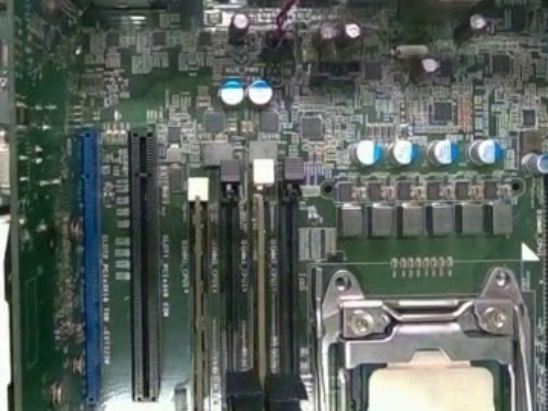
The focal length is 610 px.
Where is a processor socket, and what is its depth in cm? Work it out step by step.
Position in the image: (425, 372)
Endpoints: (320, 372), (532, 374)
Span in the image = √((532 - 320)² + (374 - 372)²) = 212 px
Real span ≈ 7.3 cm
Distance = focal length × real span / span in the image = 610 × 7.3 / 212 = 21.0 cm
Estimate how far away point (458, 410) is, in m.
0.202
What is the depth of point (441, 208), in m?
0.204
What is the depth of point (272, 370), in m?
0.206
